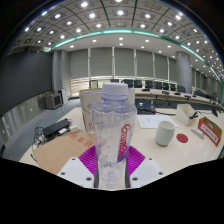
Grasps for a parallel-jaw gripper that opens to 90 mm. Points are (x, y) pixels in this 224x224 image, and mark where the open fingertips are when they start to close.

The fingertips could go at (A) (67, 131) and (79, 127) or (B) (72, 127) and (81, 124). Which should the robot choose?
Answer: A

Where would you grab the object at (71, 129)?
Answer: [[69, 131], [79, 128]]

